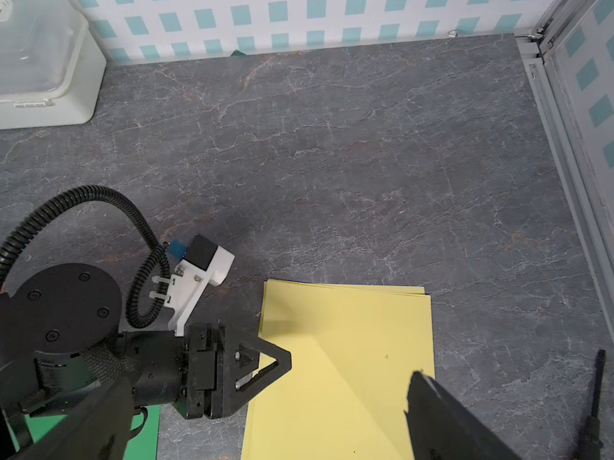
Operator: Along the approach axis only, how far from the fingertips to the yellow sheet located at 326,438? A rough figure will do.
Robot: Approx. 14 cm.
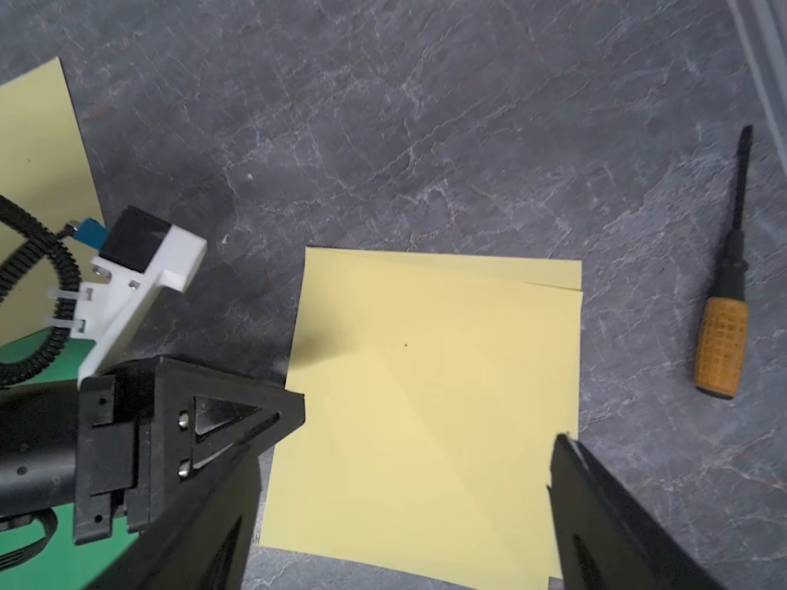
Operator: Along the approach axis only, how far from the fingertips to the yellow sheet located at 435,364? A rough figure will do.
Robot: Approx. 15 cm.
